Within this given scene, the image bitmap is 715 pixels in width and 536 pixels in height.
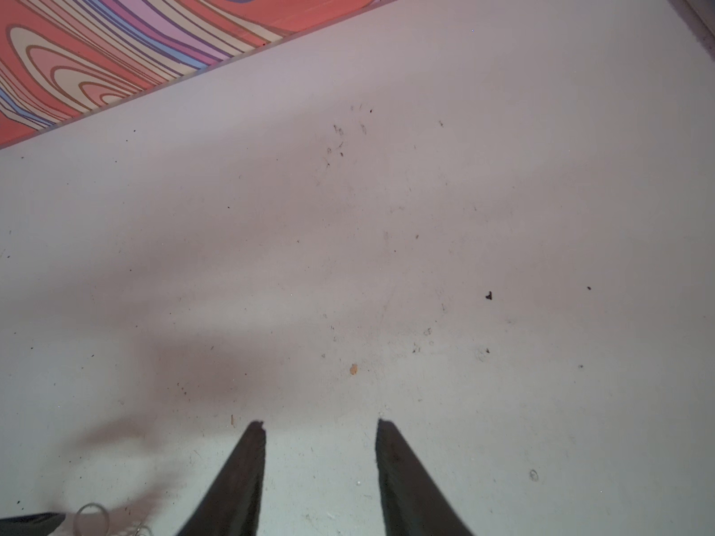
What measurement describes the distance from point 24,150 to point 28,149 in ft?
0.033

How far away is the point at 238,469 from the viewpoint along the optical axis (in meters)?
0.069

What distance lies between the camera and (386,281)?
26.0 cm

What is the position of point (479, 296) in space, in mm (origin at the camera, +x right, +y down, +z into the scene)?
(91, 21, 247)

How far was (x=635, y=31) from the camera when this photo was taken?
30.0 cm

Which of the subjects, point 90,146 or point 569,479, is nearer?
point 569,479

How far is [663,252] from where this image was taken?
0.240 m

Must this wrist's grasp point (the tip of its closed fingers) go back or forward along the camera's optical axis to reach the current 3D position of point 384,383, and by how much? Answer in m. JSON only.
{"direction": "forward", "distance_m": 0.142}

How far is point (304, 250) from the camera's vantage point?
0.919 feet

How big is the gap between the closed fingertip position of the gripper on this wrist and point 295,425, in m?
0.159

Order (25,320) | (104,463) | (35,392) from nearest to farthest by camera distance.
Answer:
(104,463)
(35,392)
(25,320)

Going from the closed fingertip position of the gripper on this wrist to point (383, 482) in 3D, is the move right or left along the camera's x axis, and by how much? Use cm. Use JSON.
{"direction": "right", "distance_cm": 2.1}

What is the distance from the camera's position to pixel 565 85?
29.4 cm

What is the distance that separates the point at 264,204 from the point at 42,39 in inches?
15.54

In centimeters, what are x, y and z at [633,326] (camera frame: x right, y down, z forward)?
(18.1, 3.6, 22.8)

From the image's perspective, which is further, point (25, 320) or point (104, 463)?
point (25, 320)

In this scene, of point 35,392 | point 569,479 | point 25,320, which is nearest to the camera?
point 569,479

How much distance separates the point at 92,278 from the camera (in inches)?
12.16

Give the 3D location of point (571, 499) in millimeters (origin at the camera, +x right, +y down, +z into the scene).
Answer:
(127, 131, 202)

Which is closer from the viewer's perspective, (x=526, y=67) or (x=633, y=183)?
(x=633, y=183)

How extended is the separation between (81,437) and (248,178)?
291 mm

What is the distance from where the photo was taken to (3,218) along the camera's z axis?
0.367 metres

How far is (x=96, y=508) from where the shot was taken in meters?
0.232

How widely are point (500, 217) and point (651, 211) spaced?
0.096m

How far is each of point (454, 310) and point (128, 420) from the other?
0.304 metres

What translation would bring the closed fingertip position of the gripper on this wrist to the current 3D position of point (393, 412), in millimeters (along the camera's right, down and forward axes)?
(40, 50, 135)

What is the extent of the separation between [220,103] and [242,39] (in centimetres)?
10.8
